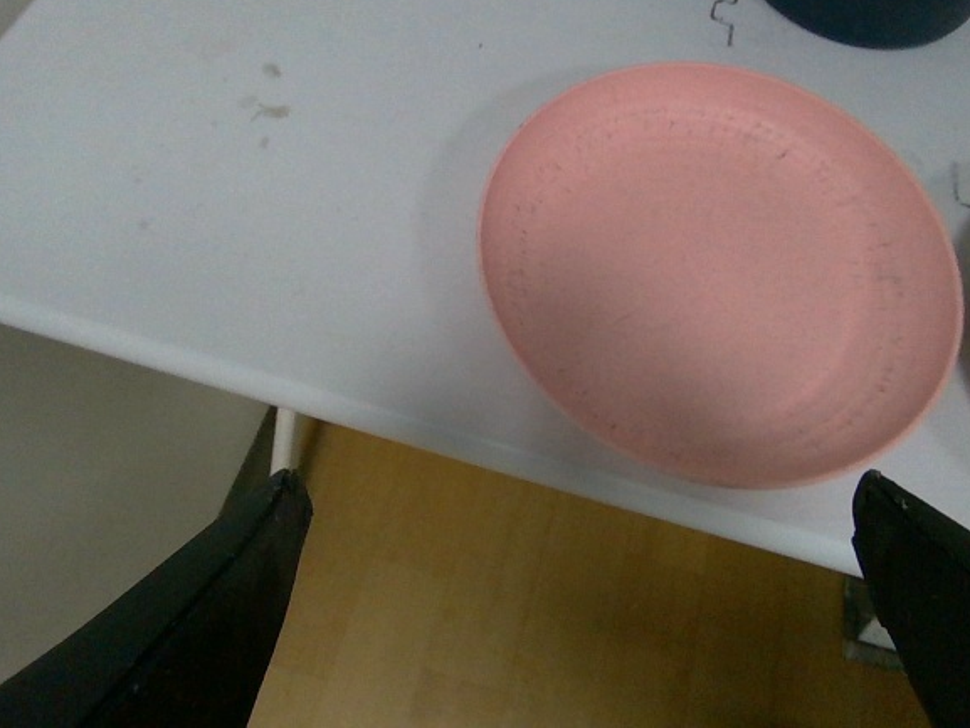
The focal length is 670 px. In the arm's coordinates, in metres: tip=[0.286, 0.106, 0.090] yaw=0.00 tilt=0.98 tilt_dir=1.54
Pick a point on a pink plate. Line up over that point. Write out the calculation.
Pink plate: pixel (718, 268)
Spot straight below the gripper: (461, 641)
Offset right in the image ≈ 0.110 m
Offset up in the image ≈ 0.154 m
Image right, in the arm's axes = (cos(yaw), sin(yaw)) = (cos(0.00), sin(0.00)) = (1.000, 0.000)
Image up, in the arm's axes = (-sin(yaw), cos(yaw)) = (0.000, 1.000)
Move = offset right × image right + offset up × image up = 0.110 × (1.000, 0.000) + 0.154 × (0.000, 1.000) = (0.110, 0.154) m
New position = tip + move = (0.286, 0.106) + (0.110, 0.154) = (0.396, 0.260) m
Distance to move = √(0.110² + 0.154²) = 0.189 m
Already lined up (within 0.02 m)? 0.189 ≥ 0.02, so no
